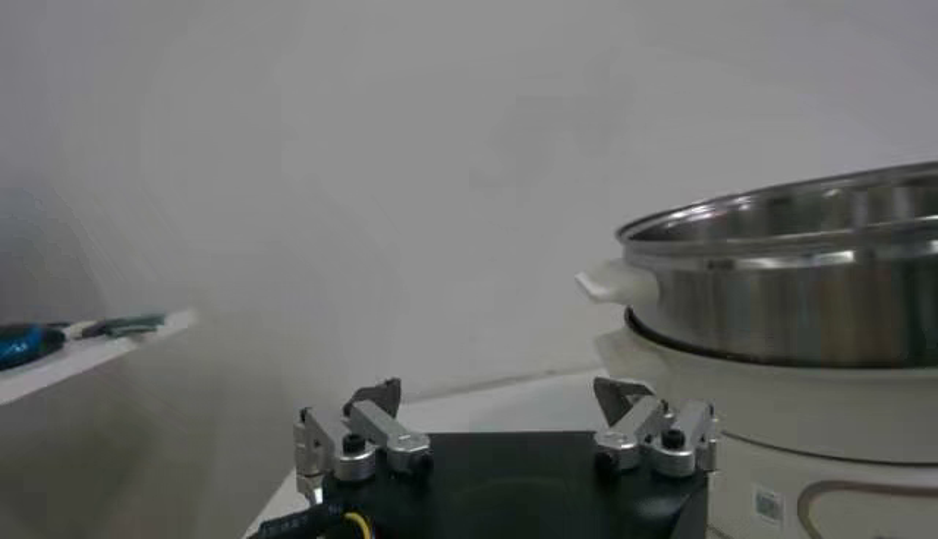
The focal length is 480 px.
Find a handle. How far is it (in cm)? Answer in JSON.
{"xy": [620, 283], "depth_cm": 34.1}
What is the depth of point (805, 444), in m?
0.28
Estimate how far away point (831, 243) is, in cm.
24.1
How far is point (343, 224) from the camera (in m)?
0.69
